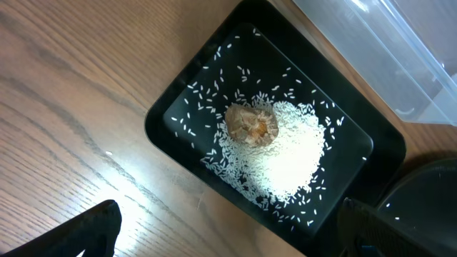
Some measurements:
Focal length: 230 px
Could you tell me how far to the left or right the shallow black tray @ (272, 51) is from the fingers? [meters]
Close to 0.051 meters to the right.

From the tips of the fingers, how far forward along the approach axis is the shallow black tray? [meters]
Roughly 0.223 meters.

